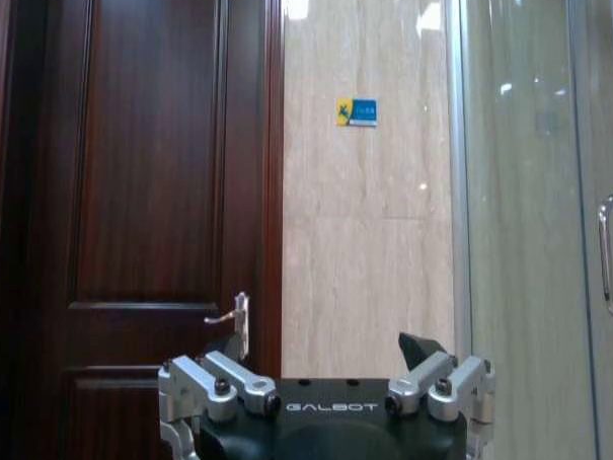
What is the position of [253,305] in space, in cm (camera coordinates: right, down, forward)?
(-16.1, 17.2, 99.6)

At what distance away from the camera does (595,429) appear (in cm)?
55.4

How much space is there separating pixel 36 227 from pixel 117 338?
350mm

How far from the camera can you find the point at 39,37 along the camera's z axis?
994 millimetres

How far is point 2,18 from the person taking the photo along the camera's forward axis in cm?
90.5

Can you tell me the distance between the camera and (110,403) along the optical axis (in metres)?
0.933

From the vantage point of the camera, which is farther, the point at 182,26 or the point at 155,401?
the point at 182,26

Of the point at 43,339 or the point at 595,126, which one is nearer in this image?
the point at 595,126

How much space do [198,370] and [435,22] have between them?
115.1 centimetres

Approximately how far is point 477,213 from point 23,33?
1.380 meters

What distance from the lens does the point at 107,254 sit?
0.980m

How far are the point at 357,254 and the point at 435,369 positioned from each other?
0.807 metres

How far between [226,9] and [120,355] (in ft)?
2.910

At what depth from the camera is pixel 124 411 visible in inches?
36.74

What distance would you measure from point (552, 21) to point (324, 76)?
1.842 feet

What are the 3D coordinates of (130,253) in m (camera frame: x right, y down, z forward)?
(-0.537, 0.054, 0.987)

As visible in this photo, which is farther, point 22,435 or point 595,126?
point 22,435

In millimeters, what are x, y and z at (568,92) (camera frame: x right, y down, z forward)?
(533, -209, 665)

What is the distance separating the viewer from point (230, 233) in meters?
1.020

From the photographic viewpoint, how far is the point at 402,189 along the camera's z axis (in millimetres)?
981

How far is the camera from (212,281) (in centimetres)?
99.9
